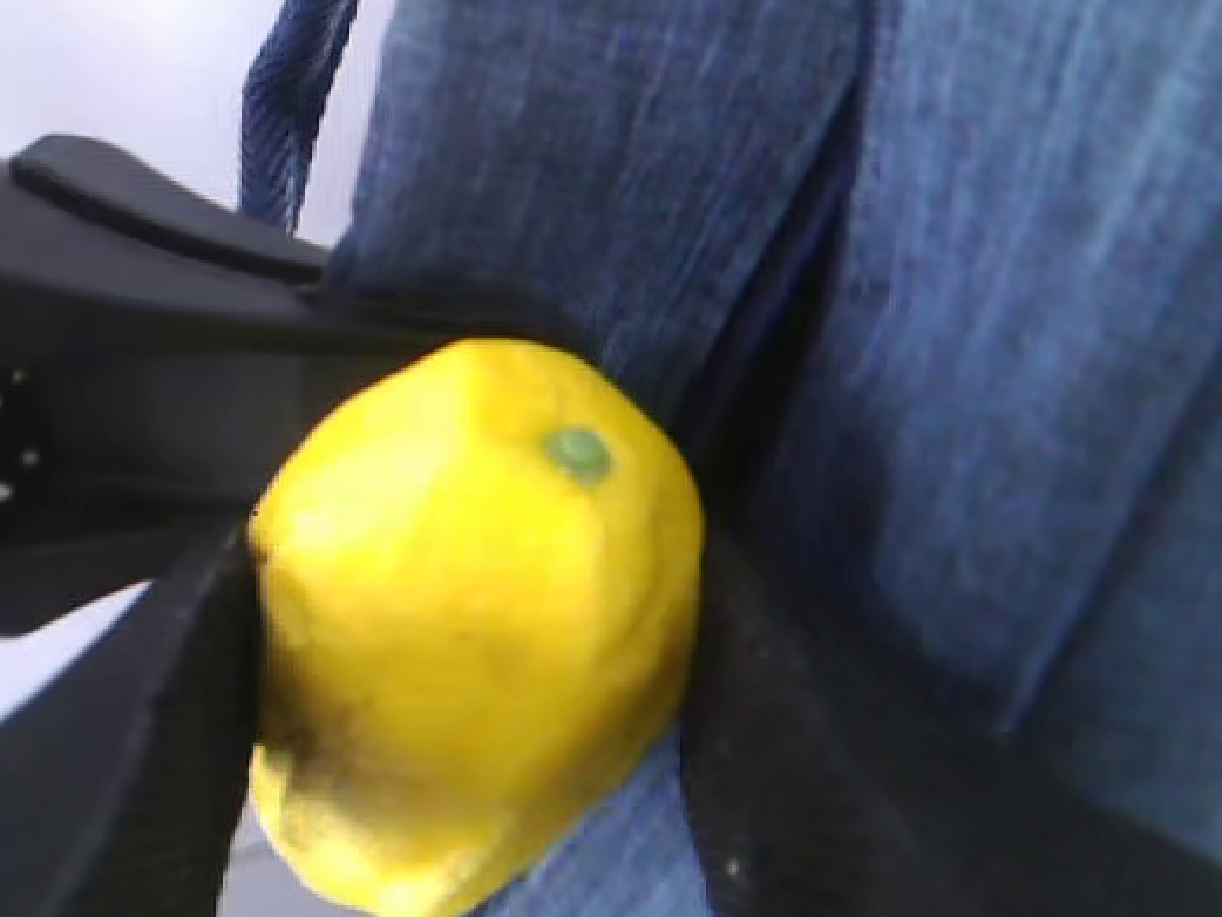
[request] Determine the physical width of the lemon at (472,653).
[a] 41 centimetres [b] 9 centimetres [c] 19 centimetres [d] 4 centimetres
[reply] [d]
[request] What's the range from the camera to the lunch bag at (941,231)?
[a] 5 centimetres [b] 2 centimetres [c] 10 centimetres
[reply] [c]
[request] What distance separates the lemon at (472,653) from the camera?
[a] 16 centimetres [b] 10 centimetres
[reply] [b]
